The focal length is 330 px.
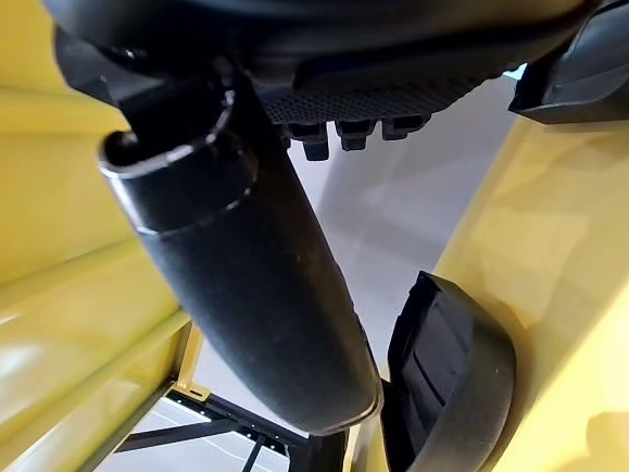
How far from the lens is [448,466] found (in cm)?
10.5

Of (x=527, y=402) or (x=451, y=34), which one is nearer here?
(x=451, y=34)

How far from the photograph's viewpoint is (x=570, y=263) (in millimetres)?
117

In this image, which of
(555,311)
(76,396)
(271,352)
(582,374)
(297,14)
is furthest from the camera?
(76,396)

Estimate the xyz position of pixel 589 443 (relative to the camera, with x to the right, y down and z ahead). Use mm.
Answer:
(72, 54, 82)

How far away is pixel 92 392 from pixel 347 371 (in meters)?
0.217

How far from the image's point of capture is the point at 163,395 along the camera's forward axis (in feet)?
1.208

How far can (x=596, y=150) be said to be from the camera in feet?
0.423

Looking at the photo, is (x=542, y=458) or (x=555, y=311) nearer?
(x=542, y=458)

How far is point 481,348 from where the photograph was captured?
109 mm

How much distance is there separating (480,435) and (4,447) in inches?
8.49

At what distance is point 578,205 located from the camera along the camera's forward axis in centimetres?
12.6

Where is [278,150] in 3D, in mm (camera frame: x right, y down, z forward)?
(-6, -15, 58)

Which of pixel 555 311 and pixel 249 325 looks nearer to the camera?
pixel 249 325

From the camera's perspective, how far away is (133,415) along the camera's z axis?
0.323 m

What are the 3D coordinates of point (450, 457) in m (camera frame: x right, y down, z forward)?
(0.044, 0.072, 0.104)

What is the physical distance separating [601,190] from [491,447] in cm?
9.9

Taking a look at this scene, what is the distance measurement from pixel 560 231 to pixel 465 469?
0.097m

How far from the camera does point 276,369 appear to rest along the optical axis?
0.069m

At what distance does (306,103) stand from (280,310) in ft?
0.140

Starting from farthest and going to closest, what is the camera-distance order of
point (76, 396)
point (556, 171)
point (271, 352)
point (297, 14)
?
point (76, 396) → point (556, 171) → point (271, 352) → point (297, 14)

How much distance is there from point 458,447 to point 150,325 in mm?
247

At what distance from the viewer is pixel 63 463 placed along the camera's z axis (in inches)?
9.50
